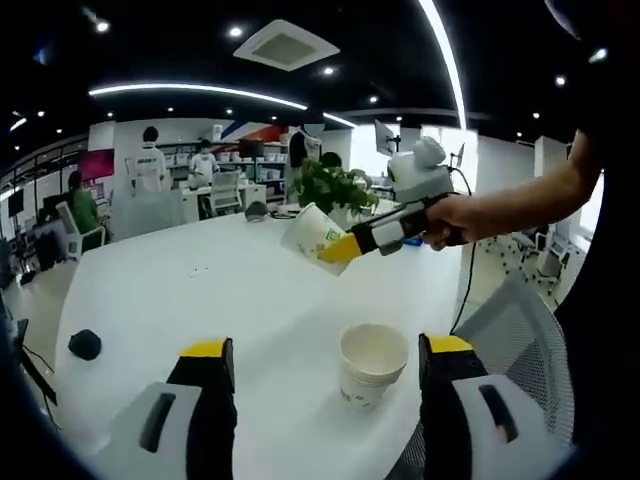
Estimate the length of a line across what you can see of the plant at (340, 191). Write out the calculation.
True span ~ 37.9 cm
Opposite edges: (295, 179), (378, 201)
Apparent span = sqrt((378 - 295)**2 + (201 - 179)**2) = 86 px
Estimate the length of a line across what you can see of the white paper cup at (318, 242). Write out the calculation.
True span ~ 5.5 cm
Opposite edges: (309, 260), (331, 221)
Apparent span = sqrt((331 - 309)**2 + (260 - 221)**2) = 45 px
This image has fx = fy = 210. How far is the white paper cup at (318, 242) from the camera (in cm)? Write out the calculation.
Depth = focal length * true span / apparent span = 210 * 5.5 / 45 = 25.7 cm
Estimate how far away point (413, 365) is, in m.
0.273
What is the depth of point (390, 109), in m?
4.422
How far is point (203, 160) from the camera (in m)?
3.450
